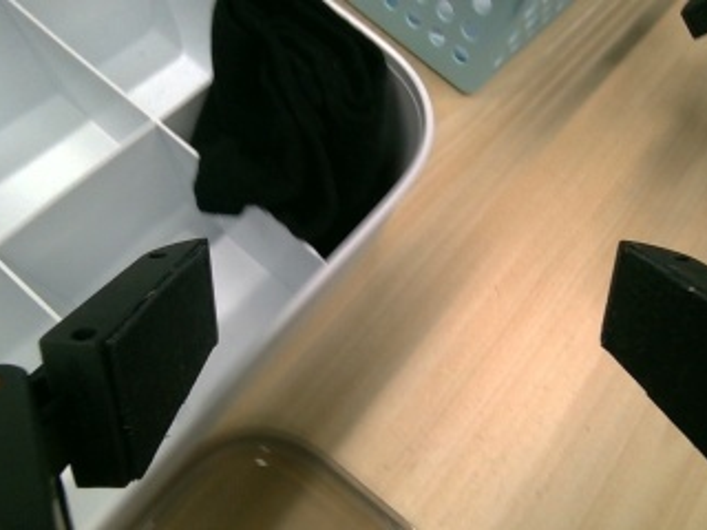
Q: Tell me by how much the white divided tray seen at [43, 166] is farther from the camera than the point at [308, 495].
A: Approximately 1.2 inches
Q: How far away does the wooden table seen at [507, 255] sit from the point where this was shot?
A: Approximately 8.7 inches
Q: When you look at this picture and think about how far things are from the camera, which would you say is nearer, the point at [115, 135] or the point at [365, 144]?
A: The point at [365, 144]
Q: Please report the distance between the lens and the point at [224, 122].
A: Approximately 6.2 inches
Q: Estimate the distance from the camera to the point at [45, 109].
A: Approximately 8.4 inches
